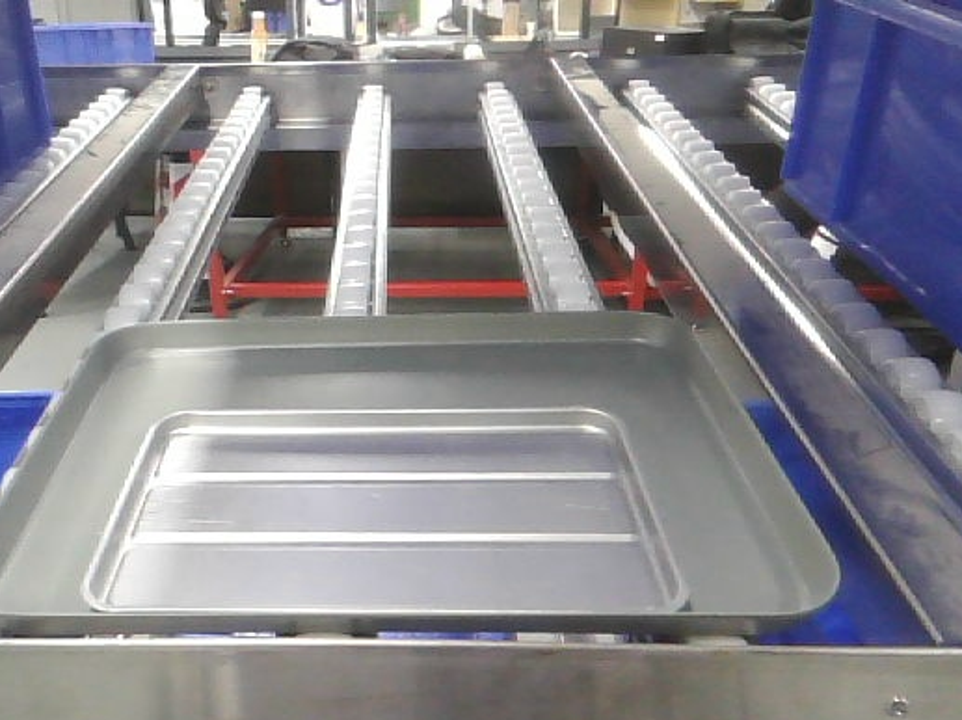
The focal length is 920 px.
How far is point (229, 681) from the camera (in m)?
0.330
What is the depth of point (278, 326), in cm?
55.2
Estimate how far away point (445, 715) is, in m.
0.337
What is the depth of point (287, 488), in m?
0.430
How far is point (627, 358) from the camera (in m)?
0.529
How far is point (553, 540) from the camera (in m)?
0.392
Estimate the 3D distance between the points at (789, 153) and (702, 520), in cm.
47.6
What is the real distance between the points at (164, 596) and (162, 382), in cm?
18.5
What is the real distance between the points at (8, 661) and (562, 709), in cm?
20.0
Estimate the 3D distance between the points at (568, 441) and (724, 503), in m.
0.078
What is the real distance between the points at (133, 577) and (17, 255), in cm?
34.4
